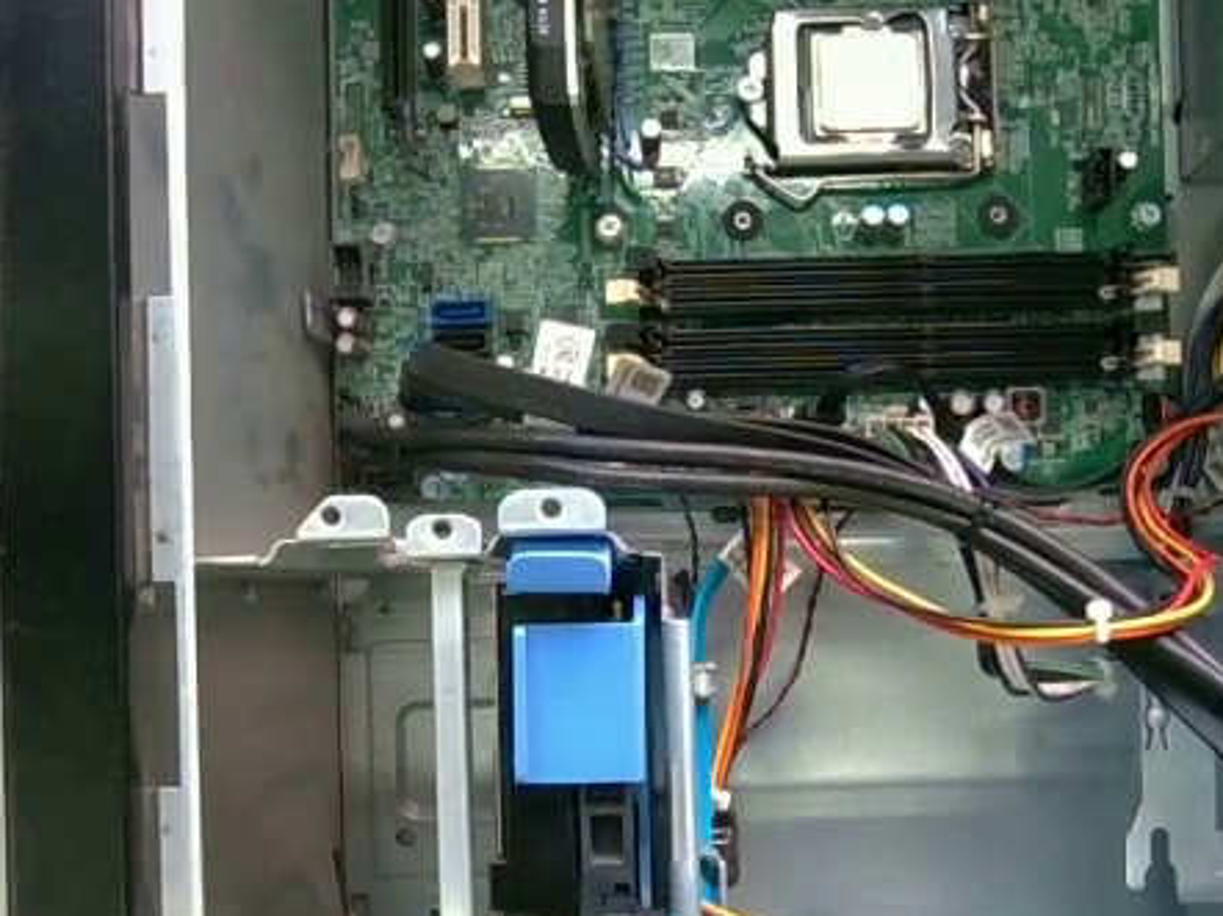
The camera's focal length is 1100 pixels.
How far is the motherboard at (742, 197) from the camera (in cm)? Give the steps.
Actual size ≈ 24.6 cm
Endpoints: (333, 197), (1166, 197)
Size in the image = 1166 - 333 = 833 px
Distance = focal length × actual size / size in the image = 1100 × 24.6 / 833 = 32.5 cm
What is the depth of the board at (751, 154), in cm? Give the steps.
Actual size ≈ 24.5 cm
Endpoints: (334, 163), (1164, 147)
Size in the image = √((1164 - 334)² + (163 - 147)²) = 830 px
Distance = focal length × actual size / size in the image = 1100 × 24.5 / 830 = 32.5 cm
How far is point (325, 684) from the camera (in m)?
0.32
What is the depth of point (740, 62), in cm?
32.2
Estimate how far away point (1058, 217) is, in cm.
32.1
